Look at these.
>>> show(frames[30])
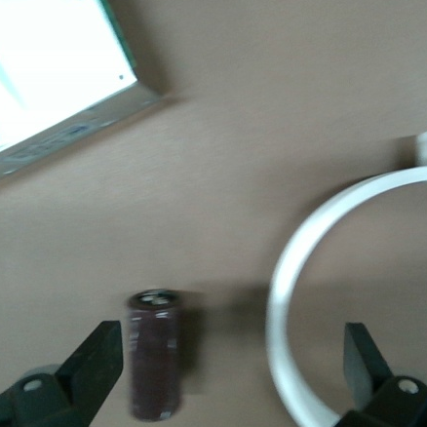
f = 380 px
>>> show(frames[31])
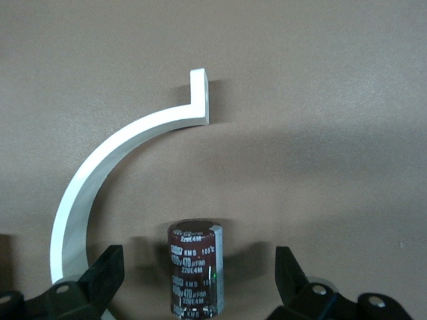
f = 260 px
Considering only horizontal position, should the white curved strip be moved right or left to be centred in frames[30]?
Left

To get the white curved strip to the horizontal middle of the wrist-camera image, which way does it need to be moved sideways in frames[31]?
Right

